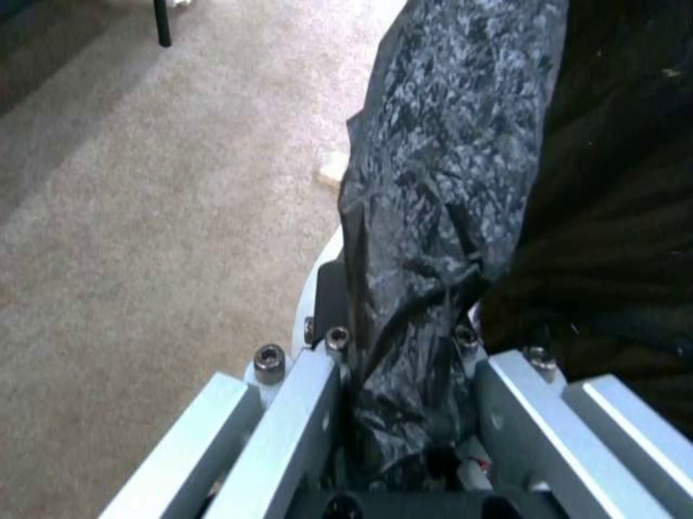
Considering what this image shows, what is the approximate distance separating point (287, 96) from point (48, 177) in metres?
0.446

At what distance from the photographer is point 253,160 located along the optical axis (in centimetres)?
66.7

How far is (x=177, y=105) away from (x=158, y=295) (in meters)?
0.333

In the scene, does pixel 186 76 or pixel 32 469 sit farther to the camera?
pixel 186 76

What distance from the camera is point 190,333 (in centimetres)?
48.3

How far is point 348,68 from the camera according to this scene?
35.27 inches

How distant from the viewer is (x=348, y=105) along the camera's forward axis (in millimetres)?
819

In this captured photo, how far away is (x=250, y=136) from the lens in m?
0.696

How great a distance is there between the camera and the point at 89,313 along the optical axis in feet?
1.521

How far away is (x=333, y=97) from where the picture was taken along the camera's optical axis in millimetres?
823

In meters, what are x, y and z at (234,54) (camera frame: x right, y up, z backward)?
(-0.258, 0.354, -0.813)

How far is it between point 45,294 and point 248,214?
286 mm

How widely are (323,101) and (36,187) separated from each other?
53.7cm

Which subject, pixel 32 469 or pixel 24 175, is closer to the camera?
pixel 32 469

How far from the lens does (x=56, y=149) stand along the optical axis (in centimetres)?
57.5

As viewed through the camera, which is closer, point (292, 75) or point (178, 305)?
point (178, 305)

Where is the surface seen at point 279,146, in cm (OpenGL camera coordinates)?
(-13.2, 16.6, -70.0)
